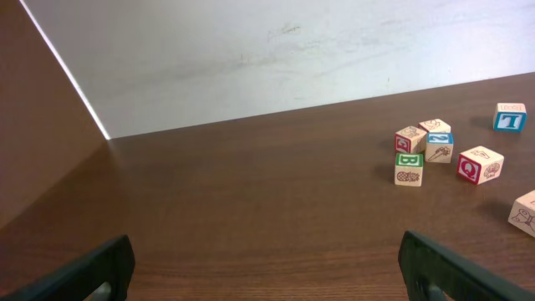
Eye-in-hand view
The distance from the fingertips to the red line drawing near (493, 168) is 13 inches.
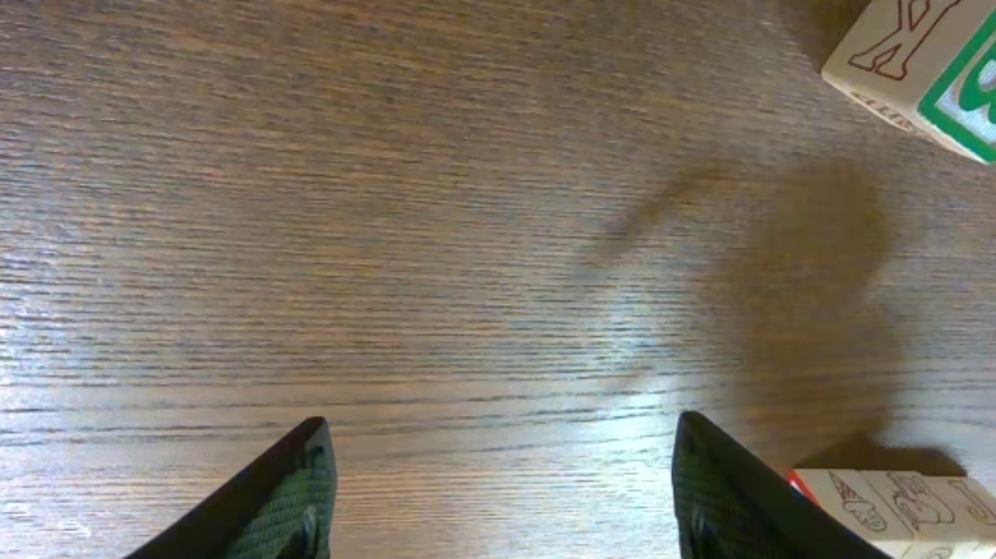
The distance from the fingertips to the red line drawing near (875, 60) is 5 inches.
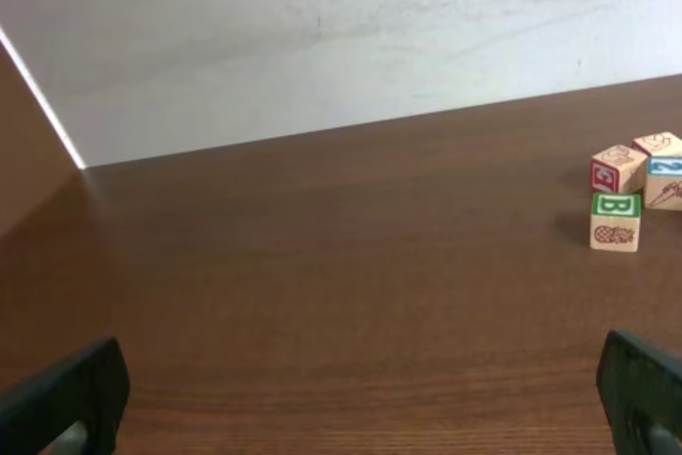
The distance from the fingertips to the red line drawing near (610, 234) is 12 inches.
